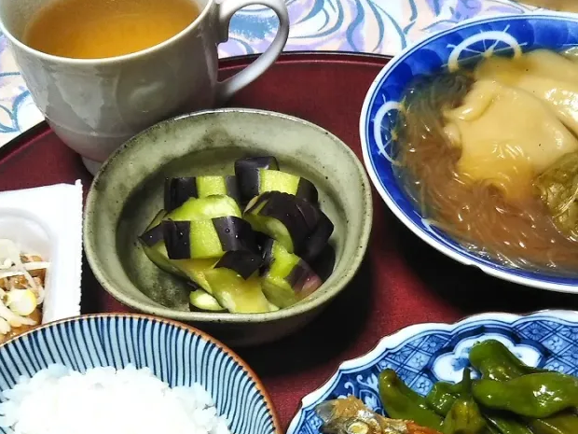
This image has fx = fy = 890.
[INFO] the green ceramic bowl at pixel (215, 156) span across (millimeters): 108
[INFO] farthest of the green shishito pepper at pixel (572, 397) and the green ceramic bowl at pixel (215, 156): green ceramic bowl
[INFO] estimated 3D distance, the dumpling at pixel (571, 90) to the green shishito pepper at pixel (572, 397) (millimeters): 142
[INFO] viewer distance to the dumpling at pixel (571, 90) (millimeters): 373
